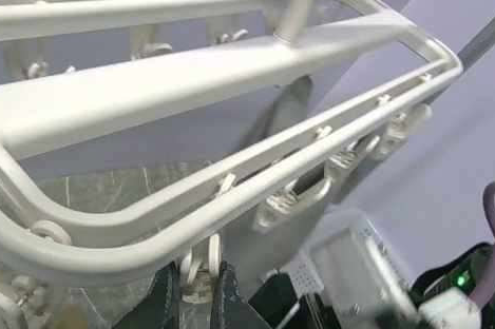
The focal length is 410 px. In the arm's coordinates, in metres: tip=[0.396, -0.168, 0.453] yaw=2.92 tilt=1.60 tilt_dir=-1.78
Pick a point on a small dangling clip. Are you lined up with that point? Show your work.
Small dangling clip: at (198, 267)
Going straight down, the gripper lands at: (204, 271)
Error right in the image ≈ -0.007 m
Error up in the image ≈ -0.008 m
Image right, in the arm's axes = (cos(yaw), sin(yaw)) = (cos(2.92), sin(2.92)) = (-0.976, 0.220)
Image up, in the arm's axes = (-sin(yaw), cos(yaw)) = (-0.220, -0.976)
Move = error right × image right + error up × image up = -0.007 × (-0.976, 0.220) + (-0.008) × (-0.220, -0.976) = (0.009, 0.006) m
Goal = tip + move = (0.396, -0.168) + (0.009, 0.006) = (0.405, -0.162) m
Distance to move = √(0.009² + 0.006²) = 0.011 m
Lined up (within 0.02 m)? 0.011 < 0.02, so yes
